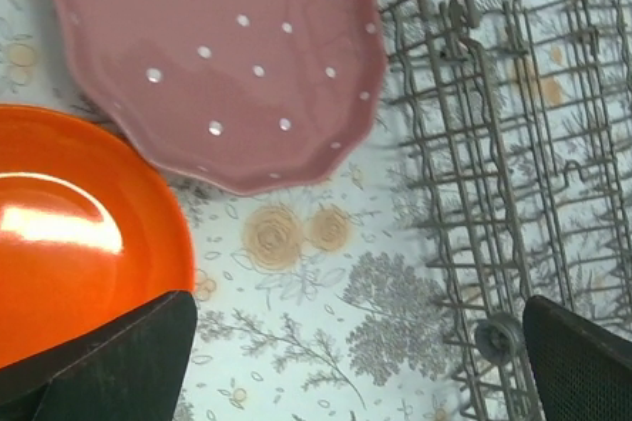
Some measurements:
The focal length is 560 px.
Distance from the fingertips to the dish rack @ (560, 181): 0.415 m.
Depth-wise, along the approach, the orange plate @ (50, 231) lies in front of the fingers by 0.086 m.
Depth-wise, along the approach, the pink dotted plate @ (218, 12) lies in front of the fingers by 0.212 m.
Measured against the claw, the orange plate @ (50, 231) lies left.
